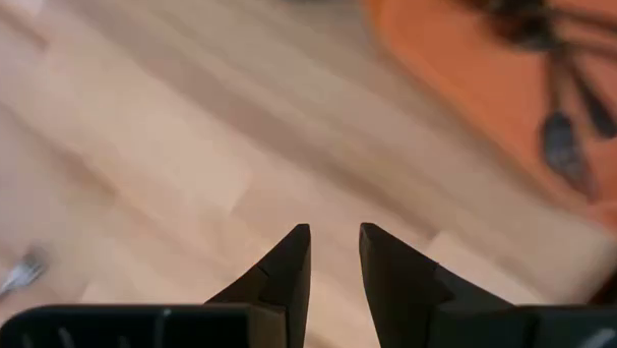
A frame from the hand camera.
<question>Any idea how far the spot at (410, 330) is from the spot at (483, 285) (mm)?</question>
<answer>228 millimetres.</answer>
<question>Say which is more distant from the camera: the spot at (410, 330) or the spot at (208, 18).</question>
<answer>The spot at (208, 18).</answer>
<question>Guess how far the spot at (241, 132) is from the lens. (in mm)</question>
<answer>289 millimetres.</answer>
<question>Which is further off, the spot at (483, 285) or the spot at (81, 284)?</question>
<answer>The spot at (81, 284).</answer>
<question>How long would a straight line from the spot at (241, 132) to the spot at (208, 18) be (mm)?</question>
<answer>106 millimetres.</answer>
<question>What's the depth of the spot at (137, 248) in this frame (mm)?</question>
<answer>308 millimetres.</answer>
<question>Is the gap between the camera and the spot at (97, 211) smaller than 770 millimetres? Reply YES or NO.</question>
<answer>YES.</answer>
